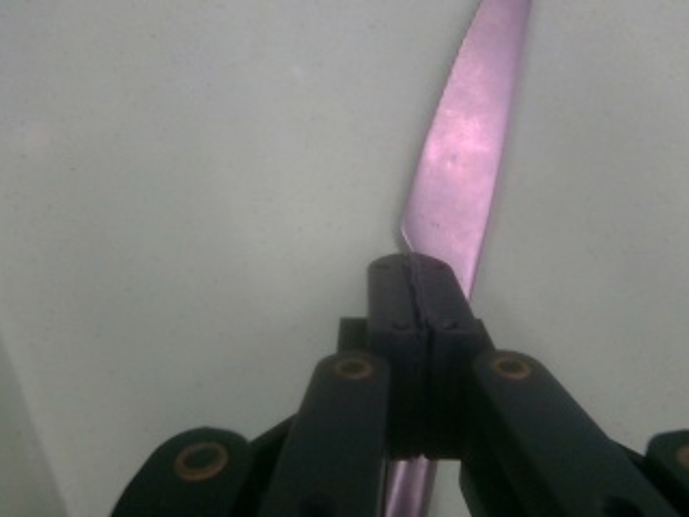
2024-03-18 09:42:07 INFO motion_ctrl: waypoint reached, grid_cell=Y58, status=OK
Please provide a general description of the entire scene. A black gripper with its jaws closed appears at the bottom of the picture, above a plain, pale grey surface. A metal knife with a pinkish sheen on its blade lies beneath the gripper and extends to the top edge of the picture.
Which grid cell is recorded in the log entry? Y58
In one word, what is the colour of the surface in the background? Grey
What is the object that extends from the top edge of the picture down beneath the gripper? A metal knife
Camera distance of the surface at x=595, y=149? About 12.0 cm.
